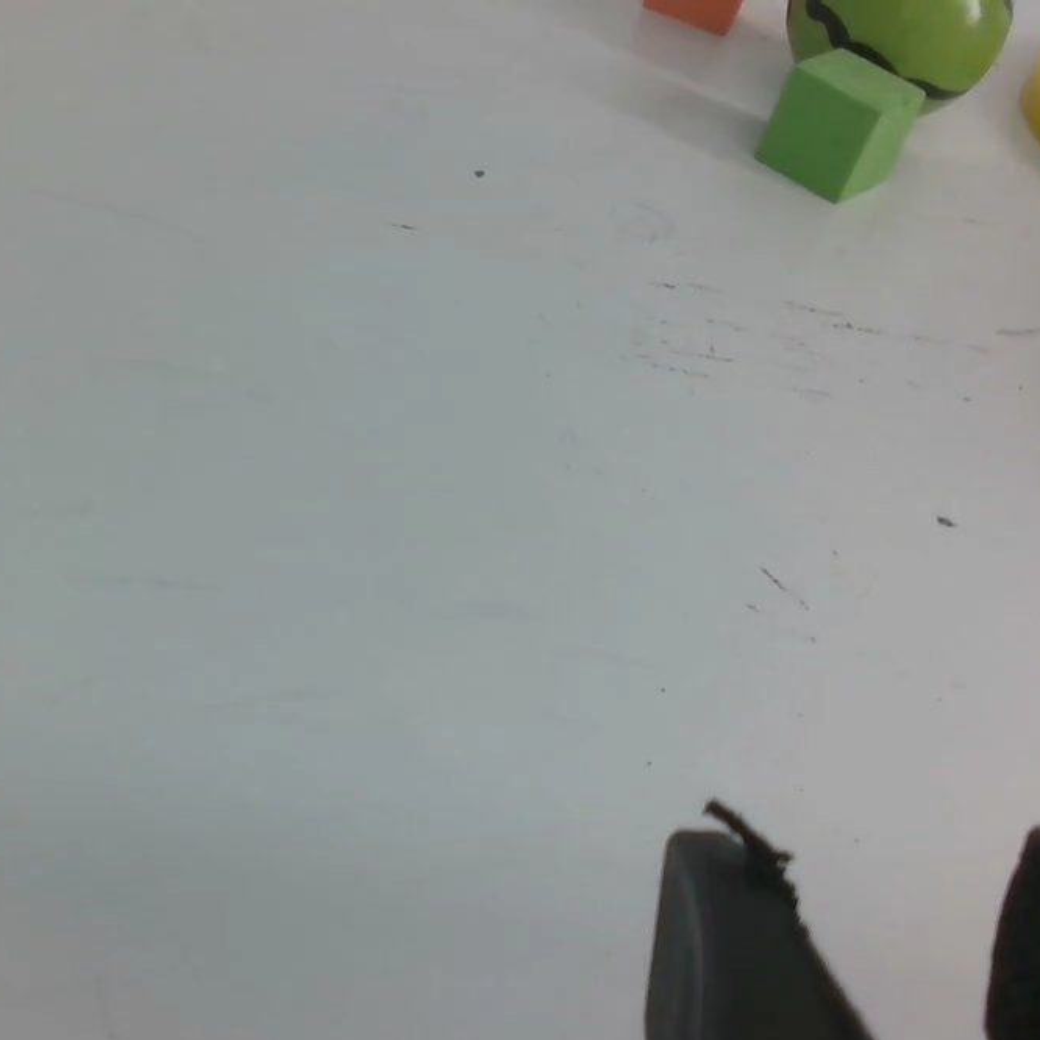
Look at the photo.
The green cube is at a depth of 459 mm.
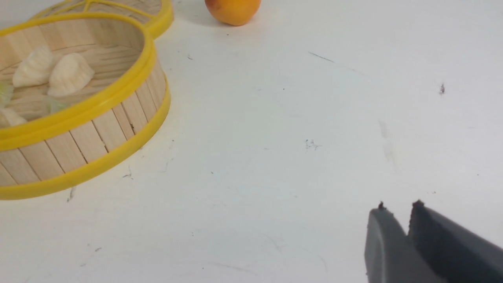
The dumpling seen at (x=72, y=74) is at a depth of 358 mm.
